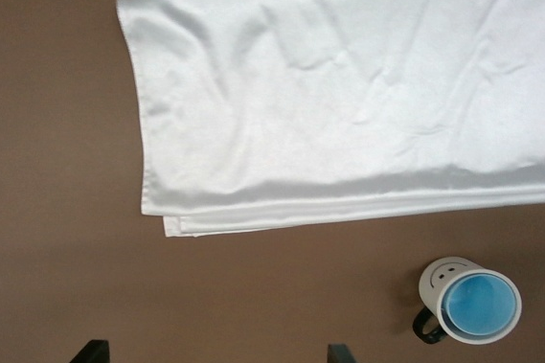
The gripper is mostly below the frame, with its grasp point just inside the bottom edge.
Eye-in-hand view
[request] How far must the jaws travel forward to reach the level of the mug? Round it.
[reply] It's 12 inches.
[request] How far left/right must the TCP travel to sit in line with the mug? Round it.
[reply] For the mug: 12 inches to the right.
